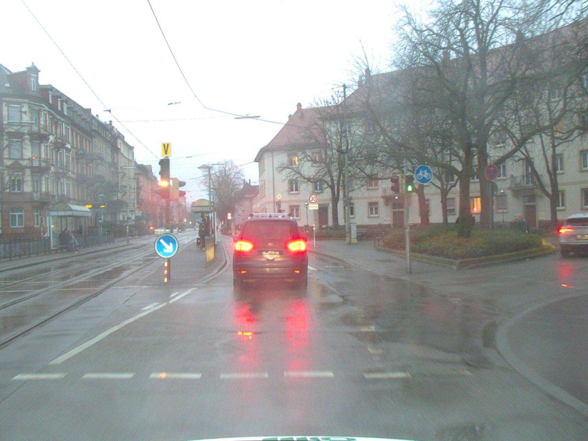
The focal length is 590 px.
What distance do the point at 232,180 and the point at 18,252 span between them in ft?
57.2

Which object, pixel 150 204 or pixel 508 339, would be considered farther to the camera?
pixel 150 204

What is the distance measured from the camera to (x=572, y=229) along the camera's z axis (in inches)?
885

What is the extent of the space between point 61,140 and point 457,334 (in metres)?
76.4

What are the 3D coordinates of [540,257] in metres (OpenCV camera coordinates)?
(9.21, 1.31, 22.44)

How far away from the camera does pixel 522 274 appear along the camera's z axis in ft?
51.5

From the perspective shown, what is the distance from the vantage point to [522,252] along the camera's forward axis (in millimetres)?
23149

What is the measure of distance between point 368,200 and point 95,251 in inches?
2157

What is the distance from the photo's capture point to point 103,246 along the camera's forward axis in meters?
15.5

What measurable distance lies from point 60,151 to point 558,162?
2310 inches

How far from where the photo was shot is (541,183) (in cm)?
4821

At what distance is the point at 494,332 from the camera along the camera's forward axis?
848cm

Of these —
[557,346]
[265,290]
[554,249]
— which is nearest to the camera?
[557,346]

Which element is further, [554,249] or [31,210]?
[31,210]

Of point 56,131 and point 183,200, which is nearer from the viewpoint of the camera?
point 183,200

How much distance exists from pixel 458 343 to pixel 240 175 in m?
9.83

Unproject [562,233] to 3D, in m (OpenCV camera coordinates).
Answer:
(10.18, 0.47, 22.77)

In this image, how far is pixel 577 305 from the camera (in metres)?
10.3

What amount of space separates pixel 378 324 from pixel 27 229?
64.7m

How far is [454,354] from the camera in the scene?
22.7ft

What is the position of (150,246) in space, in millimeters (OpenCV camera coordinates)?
(-3849, 666, 15773)

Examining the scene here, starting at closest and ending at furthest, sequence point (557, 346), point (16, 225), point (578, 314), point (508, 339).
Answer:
point (557, 346), point (508, 339), point (578, 314), point (16, 225)

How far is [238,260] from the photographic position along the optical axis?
1363cm
